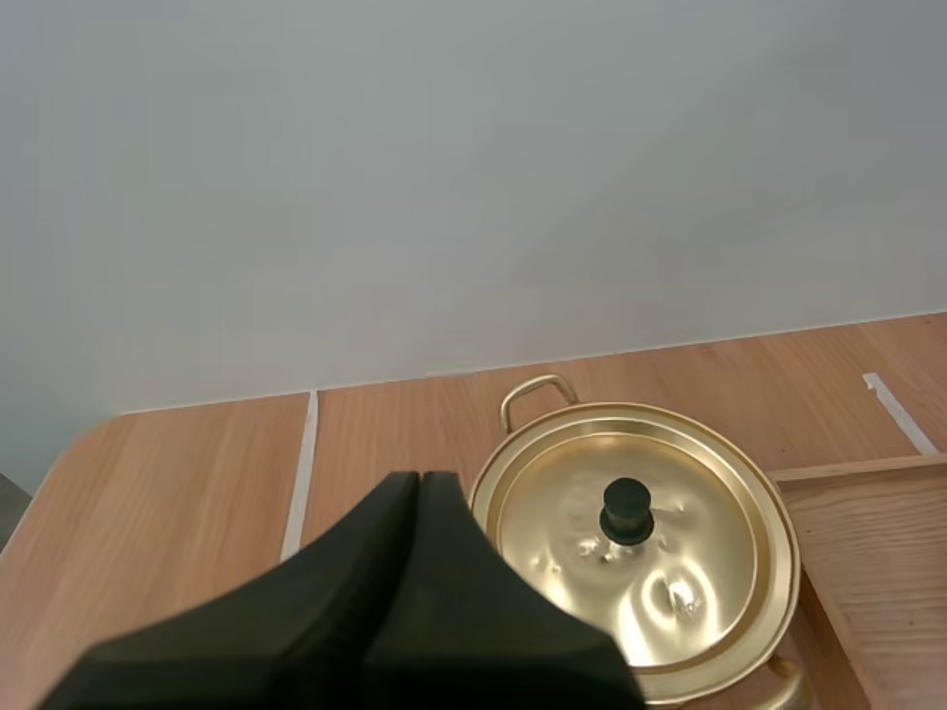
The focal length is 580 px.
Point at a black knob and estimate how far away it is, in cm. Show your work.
Pixel: (626, 518)
Edge pixels: (626, 478), (626, 545)
Span in the image = 545 - 478 = 67 px
Physical span ~ 3.4 cm
Depth = focal length * physical span / span in the image = 580 * 3.4 / 67 = 29.4 cm
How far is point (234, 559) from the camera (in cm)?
39.4
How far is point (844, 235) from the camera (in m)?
0.427
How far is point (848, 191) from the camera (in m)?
0.400
